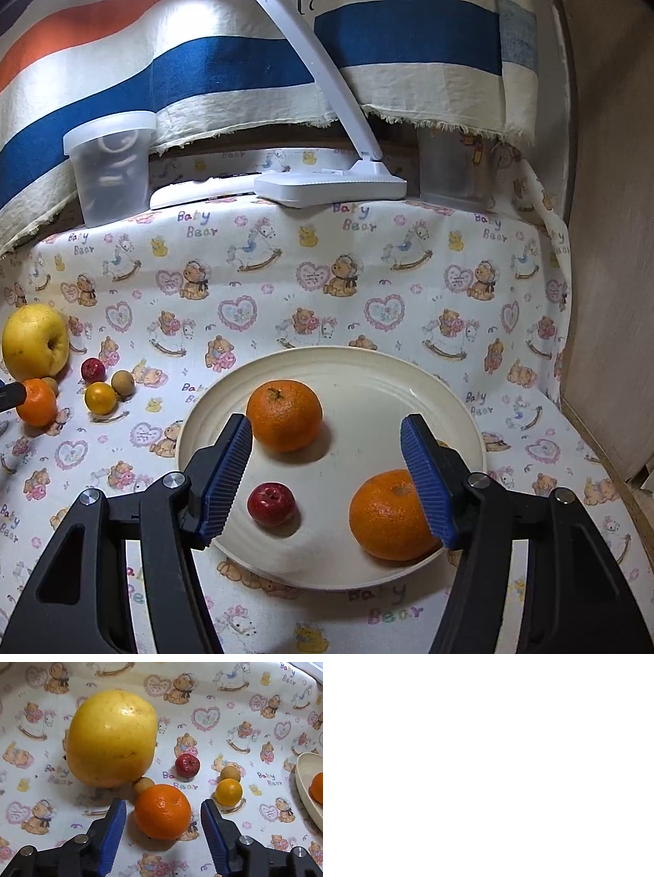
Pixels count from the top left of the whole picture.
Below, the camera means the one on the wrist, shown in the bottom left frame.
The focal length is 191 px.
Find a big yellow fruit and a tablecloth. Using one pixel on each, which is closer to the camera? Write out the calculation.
Big yellow fruit: at (112, 738), depth ≈ 13.1 cm
Tablecloth: at (7, 782), depth ≈ 15.6 cm
Depths: 13.1 < 15.6
Closer: big yellow fruit
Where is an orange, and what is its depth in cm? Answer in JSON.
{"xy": [162, 812], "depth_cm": 13.1}
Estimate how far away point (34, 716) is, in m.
0.179
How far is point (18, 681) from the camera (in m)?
0.154
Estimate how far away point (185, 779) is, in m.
0.210
